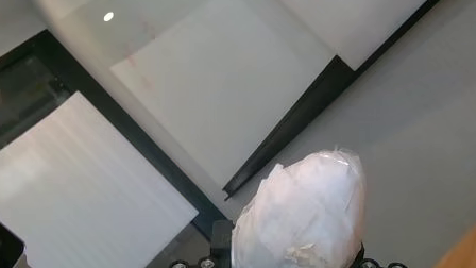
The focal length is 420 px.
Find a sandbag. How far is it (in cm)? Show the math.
Pixel: (306, 218)
Edge pixels: (231, 232), (363, 240)
Apparent size = sqrt((363 - 231)^2 + (240 - 232)^2) = 132 px
Real size: about 4.6 cm
Distance from the camera = focal length * real size / apparent size = 420 * 4.6 / 132 = 14.6 cm
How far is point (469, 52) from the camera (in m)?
0.559
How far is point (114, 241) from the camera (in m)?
2.178
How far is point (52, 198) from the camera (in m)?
2.185
